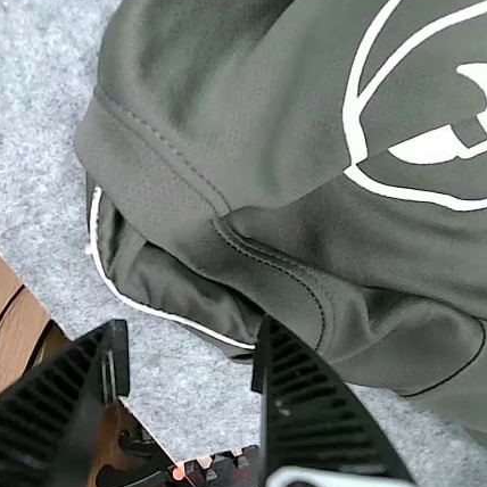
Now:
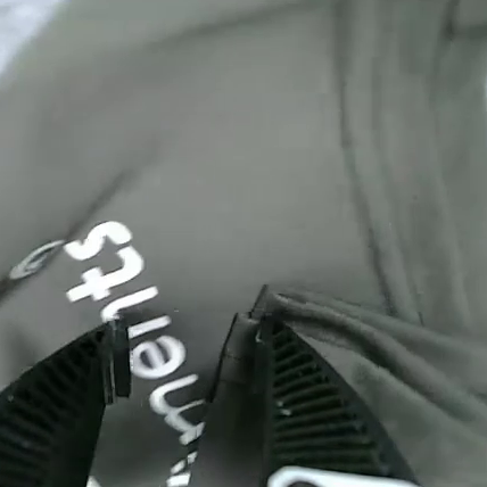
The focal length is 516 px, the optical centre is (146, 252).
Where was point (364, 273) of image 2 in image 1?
out of view
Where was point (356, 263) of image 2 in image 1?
out of view
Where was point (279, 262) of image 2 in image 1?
out of view
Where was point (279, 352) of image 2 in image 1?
on the gripper
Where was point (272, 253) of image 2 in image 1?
out of view
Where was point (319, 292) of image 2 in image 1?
out of view
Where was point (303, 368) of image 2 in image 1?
on the gripper
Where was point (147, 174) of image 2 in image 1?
out of view
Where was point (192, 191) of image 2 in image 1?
out of view
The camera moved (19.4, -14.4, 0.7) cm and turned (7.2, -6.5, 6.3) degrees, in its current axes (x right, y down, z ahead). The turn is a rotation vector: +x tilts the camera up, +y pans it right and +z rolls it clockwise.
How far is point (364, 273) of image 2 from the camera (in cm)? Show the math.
Same point in image 1: out of view, so can't triangulate
Depth by eye ~ 13.0 cm
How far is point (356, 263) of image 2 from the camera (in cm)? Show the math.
Same point in image 1: out of view, so can't triangulate
Depth by eye ~ 12.9 cm
